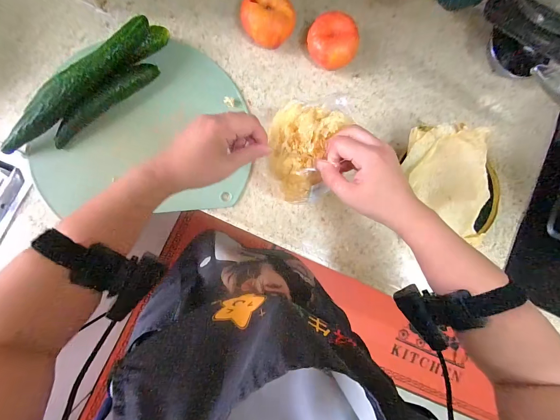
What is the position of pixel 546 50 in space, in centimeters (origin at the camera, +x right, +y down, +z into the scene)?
(51.9, -31.1, 53.0)

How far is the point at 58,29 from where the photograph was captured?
0.451 meters

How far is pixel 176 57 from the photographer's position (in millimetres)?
451

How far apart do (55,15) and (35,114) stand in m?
0.199

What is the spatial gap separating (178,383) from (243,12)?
0.513 meters

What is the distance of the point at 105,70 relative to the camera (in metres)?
0.401

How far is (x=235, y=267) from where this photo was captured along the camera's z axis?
0.431m

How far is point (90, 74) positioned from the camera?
1.286 feet

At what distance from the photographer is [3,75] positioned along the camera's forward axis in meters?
0.432

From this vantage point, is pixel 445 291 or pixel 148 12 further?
pixel 148 12

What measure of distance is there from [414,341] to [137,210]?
4.849 feet

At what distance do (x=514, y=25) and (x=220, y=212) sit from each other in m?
0.650

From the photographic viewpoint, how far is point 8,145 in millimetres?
405

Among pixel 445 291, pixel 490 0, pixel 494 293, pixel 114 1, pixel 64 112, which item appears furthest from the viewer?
pixel 490 0

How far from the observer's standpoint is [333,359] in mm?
221

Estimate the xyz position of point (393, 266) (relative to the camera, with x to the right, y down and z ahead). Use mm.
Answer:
(200, 101, 482)

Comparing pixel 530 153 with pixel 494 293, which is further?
pixel 530 153

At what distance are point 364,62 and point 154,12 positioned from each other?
0.384 metres

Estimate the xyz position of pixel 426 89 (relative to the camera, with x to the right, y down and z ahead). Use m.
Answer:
(0.282, -0.232, 0.524)

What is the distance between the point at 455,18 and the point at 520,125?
0.813 ft

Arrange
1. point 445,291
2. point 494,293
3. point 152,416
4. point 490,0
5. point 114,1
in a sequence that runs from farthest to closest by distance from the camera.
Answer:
point 490,0, point 114,1, point 445,291, point 494,293, point 152,416

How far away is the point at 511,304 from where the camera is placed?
0.830ft
